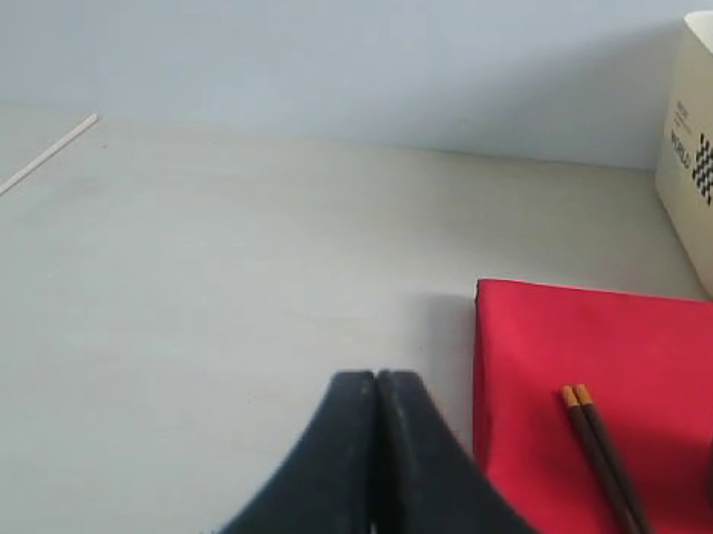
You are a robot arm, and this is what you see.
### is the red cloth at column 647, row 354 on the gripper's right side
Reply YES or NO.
YES

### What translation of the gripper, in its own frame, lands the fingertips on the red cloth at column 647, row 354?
right by 0.155 meters; down by 0.151 meters; forward by 0.282 meters

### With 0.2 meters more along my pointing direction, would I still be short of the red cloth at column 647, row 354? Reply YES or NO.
YES

